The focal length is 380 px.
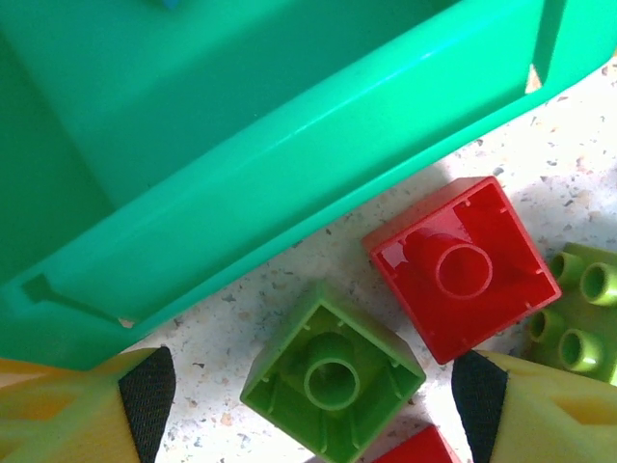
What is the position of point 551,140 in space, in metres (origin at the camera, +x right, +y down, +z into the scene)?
(0.066, -0.025, 0.101)

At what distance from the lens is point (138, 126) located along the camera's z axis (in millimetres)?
100

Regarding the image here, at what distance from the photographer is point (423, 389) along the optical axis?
11.1cm

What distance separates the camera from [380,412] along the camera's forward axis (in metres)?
0.091

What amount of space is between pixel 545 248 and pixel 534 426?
5.9 centimetres

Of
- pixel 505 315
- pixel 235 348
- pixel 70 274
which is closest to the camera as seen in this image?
pixel 70 274

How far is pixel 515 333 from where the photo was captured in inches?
4.26

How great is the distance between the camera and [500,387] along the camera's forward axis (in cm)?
7.3

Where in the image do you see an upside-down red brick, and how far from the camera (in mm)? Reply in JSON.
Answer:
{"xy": [463, 269], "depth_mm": 89}

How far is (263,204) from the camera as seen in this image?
0.062 metres

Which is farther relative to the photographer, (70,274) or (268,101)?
(268,101)

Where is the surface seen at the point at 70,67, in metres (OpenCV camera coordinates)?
(-0.063, -0.044, 0.099)

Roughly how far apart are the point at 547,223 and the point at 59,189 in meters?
0.127

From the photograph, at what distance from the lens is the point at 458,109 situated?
0.204 feet

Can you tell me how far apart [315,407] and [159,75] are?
0.098 m

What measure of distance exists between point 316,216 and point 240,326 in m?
0.056

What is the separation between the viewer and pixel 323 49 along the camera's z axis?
0.318 feet

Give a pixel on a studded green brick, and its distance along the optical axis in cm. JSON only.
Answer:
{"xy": [583, 319], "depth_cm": 8.7}

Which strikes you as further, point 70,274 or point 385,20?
point 385,20

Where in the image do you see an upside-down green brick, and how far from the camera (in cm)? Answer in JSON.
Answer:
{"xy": [333, 374], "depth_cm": 10.0}
